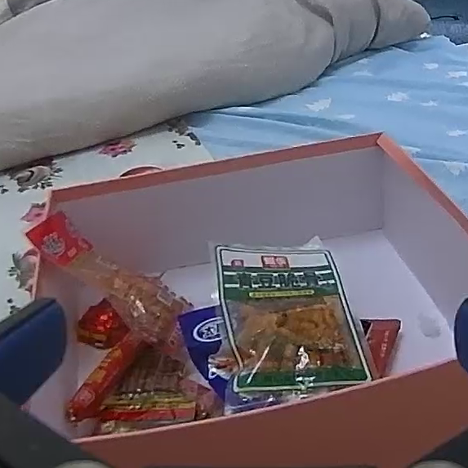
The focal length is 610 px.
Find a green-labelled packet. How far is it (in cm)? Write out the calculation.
Location: (293, 315)
Endpoints: (225, 325), (348, 307)
Span in the image = √((348 - 225)² + (325 - 307)²) = 124 px
Actual span ≈ 9.6 cm
Depth = focal length × actual span / span in the image = 610 × 9.6 / 124 = 47.2 cm
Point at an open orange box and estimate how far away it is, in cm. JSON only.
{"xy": [424, 191], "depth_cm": 52.6}
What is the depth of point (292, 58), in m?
0.995
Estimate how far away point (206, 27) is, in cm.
99.7
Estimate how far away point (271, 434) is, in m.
0.315
